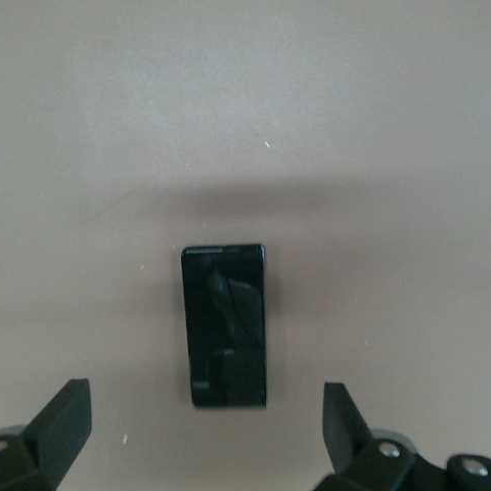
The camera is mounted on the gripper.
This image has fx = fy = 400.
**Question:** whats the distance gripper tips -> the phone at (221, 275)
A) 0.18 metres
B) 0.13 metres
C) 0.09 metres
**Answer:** A

